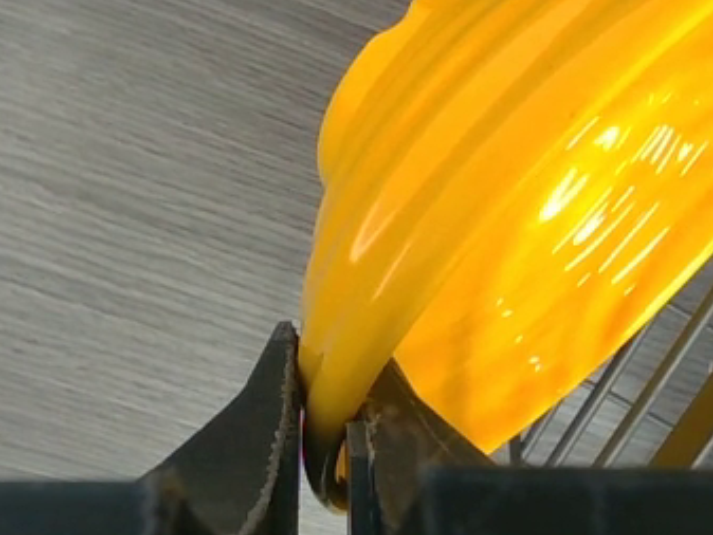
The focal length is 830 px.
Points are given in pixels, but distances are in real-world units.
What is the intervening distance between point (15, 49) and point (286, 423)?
166 mm

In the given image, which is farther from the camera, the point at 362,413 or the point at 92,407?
the point at 92,407

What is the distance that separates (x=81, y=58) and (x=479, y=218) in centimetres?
16.1

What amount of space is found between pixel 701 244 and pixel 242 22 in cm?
13.0

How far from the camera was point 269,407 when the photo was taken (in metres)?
0.10

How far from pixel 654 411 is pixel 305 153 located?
13.4 cm

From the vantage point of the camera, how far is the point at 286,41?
0.23 meters

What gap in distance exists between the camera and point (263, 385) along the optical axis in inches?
4.52

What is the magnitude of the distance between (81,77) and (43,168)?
28mm

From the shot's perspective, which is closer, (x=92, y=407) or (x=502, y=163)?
(x=502, y=163)

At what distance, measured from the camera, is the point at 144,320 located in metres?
0.24

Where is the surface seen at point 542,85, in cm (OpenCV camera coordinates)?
(2.2, -2.2, 10.0)

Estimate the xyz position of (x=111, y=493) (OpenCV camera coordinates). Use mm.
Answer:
(-10, 9, 35)

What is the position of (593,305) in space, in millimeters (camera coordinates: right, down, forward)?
(52, 8, 184)

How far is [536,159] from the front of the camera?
3.81 inches

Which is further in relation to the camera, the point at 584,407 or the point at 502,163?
the point at 584,407

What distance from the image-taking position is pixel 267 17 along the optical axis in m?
0.22

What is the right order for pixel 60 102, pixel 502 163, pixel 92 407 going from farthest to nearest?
1. pixel 92 407
2. pixel 60 102
3. pixel 502 163

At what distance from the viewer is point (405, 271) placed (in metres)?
0.10

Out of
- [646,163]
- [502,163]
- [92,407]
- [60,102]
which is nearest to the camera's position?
[502,163]

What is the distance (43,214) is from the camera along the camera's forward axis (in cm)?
23.2

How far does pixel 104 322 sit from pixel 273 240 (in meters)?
0.06

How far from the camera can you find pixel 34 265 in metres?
0.24
